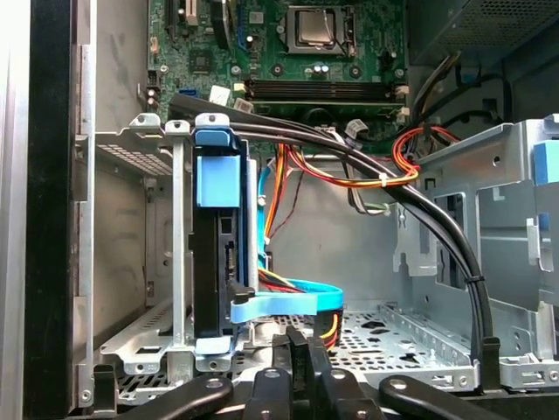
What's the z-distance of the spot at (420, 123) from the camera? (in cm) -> approx. 31.9 cm
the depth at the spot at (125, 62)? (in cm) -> approx. 27.0 cm
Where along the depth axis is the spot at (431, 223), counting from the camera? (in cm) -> approx. 22.8 cm
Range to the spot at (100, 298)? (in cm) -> approx. 21.5 cm
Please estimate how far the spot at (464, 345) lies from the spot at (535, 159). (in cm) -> approx. 12.8 cm
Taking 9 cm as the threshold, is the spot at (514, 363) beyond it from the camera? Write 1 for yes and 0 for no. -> 1
